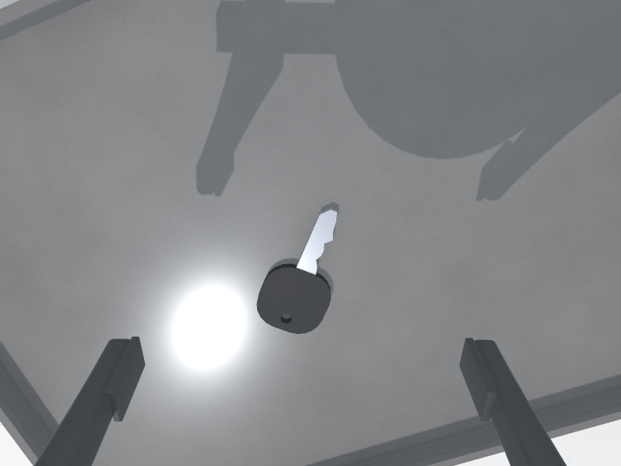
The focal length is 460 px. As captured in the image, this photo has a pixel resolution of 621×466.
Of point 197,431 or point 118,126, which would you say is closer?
point 118,126

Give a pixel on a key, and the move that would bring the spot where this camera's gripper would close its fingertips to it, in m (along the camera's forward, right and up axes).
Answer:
[299, 285], offset (0.043, -0.002, 0.012)

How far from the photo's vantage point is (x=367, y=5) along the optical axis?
0.133m

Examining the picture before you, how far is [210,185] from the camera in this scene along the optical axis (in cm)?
15.2

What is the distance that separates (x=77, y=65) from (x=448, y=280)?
0.453 ft

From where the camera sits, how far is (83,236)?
15.8 centimetres

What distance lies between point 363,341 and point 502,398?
0.076 meters

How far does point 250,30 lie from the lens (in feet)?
0.445

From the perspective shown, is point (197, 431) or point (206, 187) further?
point (197, 431)

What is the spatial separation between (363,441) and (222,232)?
0.338 feet

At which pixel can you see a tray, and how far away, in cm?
[234, 188], 15.2 cm

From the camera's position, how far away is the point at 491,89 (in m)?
0.141

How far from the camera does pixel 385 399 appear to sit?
180 millimetres

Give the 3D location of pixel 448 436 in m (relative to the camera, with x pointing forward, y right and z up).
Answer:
(0.184, 0.055, -0.081)

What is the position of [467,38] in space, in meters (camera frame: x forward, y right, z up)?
(0.136, 0.046, 0.057)

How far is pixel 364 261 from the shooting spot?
16.0 centimetres

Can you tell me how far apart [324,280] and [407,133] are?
5.6cm

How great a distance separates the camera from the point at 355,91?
0.464 ft
